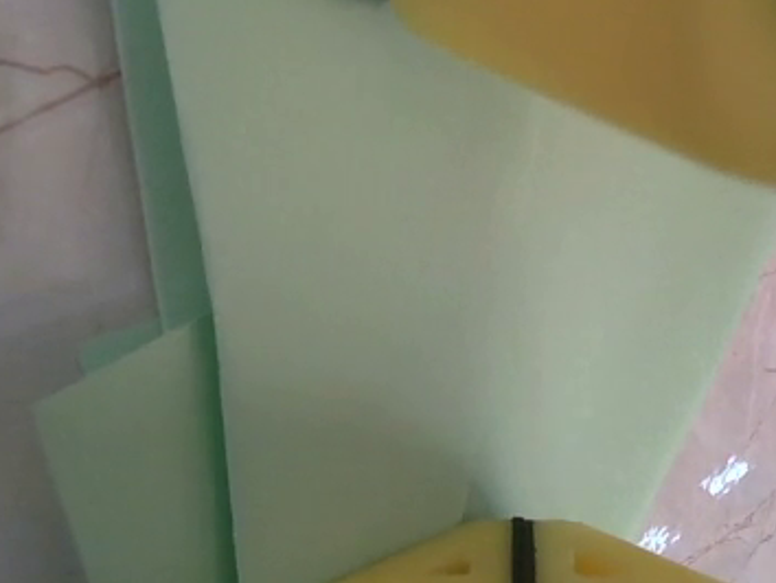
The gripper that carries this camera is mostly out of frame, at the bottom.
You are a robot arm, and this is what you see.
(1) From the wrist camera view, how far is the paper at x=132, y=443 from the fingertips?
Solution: Distance is 4.4 cm.
